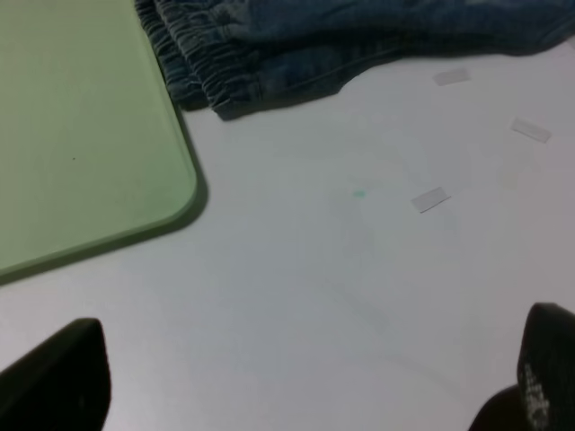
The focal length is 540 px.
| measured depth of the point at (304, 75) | 40.6 centimetres |
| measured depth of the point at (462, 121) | 39.6 centimetres |
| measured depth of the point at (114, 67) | 41.6 centimetres |
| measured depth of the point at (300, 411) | 28.7 centimetres |
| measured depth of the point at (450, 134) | 38.9 centimetres |
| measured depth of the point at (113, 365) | 9.9 centimetres |
